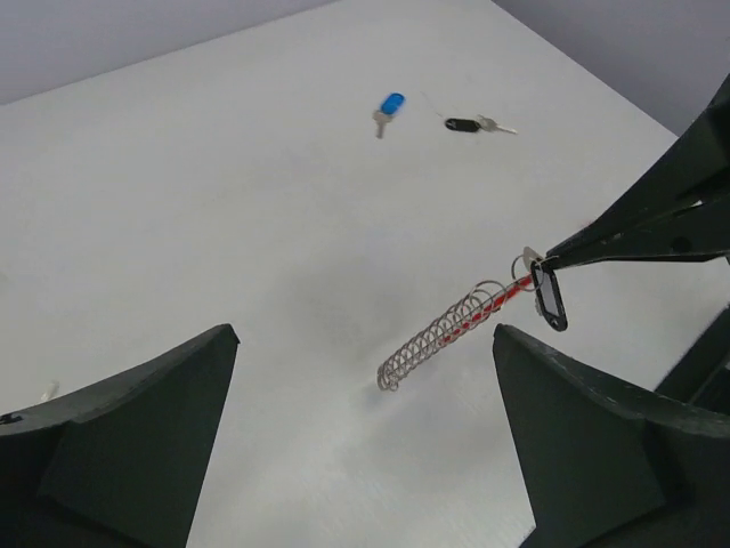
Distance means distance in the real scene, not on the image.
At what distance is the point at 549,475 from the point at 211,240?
1.395 feet

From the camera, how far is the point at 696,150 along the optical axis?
163mm

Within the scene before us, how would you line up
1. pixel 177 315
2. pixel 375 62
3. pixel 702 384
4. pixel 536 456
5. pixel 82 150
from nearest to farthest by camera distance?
pixel 536 456, pixel 177 315, pixel 702 384, pixel 82 150, pixel 375 62

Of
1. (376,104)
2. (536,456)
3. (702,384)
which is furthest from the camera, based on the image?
(376,104)

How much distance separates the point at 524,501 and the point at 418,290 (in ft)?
0.705

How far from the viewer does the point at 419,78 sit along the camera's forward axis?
64.3 cm

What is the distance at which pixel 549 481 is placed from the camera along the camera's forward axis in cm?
10.6

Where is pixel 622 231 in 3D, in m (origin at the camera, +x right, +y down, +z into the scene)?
(0.119, -0.023, 0.208)

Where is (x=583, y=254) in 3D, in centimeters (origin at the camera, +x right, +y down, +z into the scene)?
(11.2, -1.4, 23.1)

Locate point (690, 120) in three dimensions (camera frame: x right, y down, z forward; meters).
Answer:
(0.490, -0.243, 0.671)

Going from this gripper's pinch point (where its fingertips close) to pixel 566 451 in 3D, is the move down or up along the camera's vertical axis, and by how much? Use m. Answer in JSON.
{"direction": "down", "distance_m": 0.020}

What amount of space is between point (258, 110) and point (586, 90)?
19.40 inches

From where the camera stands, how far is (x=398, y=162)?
0.555 m

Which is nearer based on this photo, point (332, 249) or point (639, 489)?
point (639, 489)

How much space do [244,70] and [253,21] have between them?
0.106 m

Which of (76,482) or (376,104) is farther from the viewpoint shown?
(376,104)

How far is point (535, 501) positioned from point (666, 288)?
1.640ft

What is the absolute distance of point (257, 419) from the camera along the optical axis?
15.14 inches

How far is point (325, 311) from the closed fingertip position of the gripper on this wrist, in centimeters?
29.7

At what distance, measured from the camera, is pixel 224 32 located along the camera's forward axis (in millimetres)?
636

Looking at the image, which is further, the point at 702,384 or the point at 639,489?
the point at 702,384

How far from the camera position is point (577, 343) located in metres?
0.460

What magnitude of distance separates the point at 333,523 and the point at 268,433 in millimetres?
89

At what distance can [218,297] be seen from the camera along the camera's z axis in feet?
1.431

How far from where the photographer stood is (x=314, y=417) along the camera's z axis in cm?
39.1

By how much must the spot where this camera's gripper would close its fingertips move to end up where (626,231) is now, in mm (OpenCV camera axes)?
(122, -40, 57)

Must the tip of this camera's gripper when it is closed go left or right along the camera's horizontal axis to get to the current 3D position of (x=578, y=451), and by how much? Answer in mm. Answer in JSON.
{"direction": "right", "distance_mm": 45}
